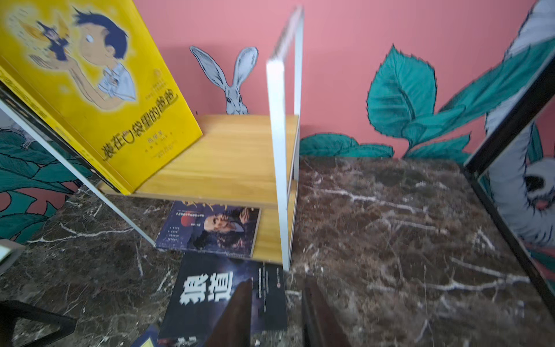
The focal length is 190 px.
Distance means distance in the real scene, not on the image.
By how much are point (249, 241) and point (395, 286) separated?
282 millimetres

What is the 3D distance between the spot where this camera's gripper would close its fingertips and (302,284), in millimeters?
318

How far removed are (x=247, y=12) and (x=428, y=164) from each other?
1.895 feet

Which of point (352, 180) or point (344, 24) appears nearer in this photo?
point (344, 24)

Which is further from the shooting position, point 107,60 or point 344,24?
point 344,24

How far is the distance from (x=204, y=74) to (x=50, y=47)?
1.132 feet

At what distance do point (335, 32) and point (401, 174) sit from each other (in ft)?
1.206

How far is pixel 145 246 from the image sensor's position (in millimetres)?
462

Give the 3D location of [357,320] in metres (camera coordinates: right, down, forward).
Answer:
(0.142, 0.224, 0.332)

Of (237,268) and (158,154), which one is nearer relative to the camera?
(158,154)

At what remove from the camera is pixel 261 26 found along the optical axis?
16.65 inches

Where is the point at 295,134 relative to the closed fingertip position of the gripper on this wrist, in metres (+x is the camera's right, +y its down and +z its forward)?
(0.037, -0.123, 0.239)

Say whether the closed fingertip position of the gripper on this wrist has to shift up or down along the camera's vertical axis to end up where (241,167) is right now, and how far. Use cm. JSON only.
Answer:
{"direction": "up", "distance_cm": 6.7}

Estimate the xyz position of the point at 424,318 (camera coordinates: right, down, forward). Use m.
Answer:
(0.251, 0.216, 0.325)

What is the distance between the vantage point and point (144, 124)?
27.4cm

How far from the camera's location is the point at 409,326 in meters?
0.319

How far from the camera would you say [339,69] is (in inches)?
17.88

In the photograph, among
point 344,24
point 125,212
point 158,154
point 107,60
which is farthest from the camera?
point 125,212

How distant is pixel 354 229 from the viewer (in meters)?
0.438

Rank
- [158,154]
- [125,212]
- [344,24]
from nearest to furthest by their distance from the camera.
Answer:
[158,154]
[344,24]
[125,212]

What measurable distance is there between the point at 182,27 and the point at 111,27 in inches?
10.82

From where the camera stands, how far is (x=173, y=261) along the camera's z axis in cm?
43.1

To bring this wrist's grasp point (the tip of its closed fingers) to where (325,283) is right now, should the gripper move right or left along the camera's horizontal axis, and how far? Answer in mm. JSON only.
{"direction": "right", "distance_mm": 99}

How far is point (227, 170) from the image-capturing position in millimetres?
292

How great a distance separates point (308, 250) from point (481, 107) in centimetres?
50.7

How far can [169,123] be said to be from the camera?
0.298 meters

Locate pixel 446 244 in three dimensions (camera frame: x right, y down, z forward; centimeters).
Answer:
(35.2, 12.3, 39.8)
